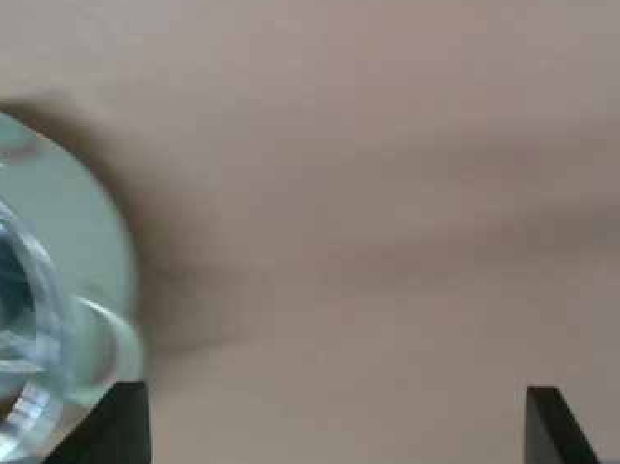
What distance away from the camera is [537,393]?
14.3 centimetres

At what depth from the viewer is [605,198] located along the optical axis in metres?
0.502

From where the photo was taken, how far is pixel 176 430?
58.0 cm

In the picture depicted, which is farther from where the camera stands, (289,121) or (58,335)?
(289,121)

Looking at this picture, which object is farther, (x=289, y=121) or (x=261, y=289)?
(x=261, y=289)

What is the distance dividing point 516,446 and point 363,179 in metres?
0.275

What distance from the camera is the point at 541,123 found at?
1.607ft

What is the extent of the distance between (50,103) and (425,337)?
35.3cm

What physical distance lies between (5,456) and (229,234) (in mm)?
208

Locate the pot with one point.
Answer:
(17, 265)

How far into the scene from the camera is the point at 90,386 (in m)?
0.444

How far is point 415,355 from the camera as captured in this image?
0.549 metres

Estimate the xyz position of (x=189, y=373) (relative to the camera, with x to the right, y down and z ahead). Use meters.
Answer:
(-0.098, 0.117, 0.566)

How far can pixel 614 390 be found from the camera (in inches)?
21.52

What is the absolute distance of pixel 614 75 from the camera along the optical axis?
0.476 meters

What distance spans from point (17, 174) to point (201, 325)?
0.194 metres

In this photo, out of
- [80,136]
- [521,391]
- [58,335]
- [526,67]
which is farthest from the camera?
[521,391]

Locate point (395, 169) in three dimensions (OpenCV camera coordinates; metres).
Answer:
(0.069, -0.050, 0.508)
